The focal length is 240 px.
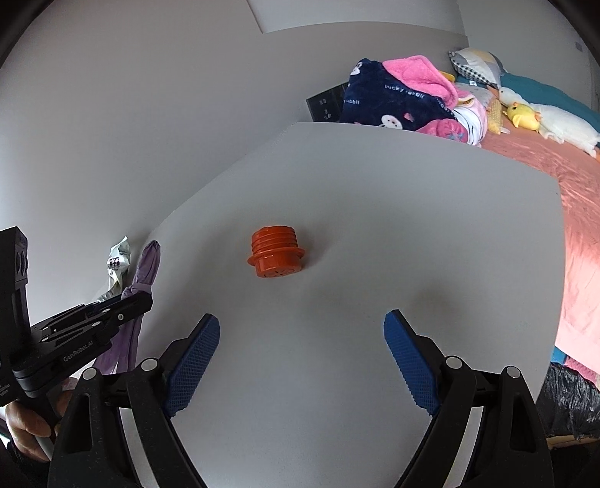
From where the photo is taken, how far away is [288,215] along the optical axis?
24.8 cm

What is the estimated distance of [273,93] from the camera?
40.2cm

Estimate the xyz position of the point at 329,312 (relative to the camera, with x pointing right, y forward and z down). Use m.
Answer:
(0.020, 0.160, 0.048)

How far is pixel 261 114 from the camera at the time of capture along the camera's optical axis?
1.335 feet

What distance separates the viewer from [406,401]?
0.103m

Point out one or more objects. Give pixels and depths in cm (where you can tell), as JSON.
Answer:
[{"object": "black plastic bag", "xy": [576, 401]}, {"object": "orange threaded plastic cap", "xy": [276, 253], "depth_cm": 16.8}, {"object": "pink cover", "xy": [584, 224]}, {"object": "plain white table", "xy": [377, 209], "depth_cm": 21.3}]

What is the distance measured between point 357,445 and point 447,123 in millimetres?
467

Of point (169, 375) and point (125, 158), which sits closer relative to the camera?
point (169, 375)

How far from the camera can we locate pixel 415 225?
186 mm

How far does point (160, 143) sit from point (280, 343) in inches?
13.73

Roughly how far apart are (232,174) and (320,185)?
18.2cm

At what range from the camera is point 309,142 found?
0.366 metres

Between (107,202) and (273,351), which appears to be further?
(107,202)

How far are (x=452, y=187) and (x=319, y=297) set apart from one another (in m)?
0.174

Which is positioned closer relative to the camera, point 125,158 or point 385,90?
point 125,158

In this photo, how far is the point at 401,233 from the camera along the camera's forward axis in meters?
0.185

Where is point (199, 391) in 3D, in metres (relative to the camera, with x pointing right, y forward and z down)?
(-0.078, 0.144, 0.113)

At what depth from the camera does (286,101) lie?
0.428 meters
